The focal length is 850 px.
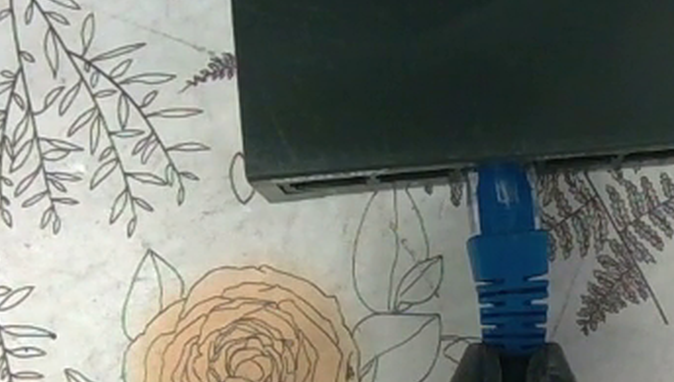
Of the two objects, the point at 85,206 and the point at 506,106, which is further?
the point at 85,206

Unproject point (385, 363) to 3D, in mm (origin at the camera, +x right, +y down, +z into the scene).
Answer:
(9, 31, 154)

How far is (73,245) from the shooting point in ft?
0.533

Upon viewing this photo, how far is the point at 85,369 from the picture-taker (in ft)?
0.519

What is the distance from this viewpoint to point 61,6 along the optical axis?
0.171 meters

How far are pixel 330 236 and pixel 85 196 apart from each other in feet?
0.143

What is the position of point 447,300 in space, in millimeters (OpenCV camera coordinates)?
(21, 20, 155)

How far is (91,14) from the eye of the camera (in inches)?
6.70

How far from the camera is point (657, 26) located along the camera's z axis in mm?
138

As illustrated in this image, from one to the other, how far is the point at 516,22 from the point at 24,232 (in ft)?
0.307

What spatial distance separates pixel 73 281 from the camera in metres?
0.161

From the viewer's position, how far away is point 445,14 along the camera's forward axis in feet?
0.467

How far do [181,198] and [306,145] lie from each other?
0.032m

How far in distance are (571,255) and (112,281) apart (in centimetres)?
8.3

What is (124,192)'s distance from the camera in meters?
0.163

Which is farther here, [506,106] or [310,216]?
[310,216]

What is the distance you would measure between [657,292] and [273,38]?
8.3 cm

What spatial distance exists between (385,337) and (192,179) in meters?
0.045

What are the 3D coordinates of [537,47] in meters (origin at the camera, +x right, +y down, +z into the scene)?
(0.034, -0.024, 0.140)

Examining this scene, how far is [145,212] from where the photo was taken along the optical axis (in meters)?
0.163
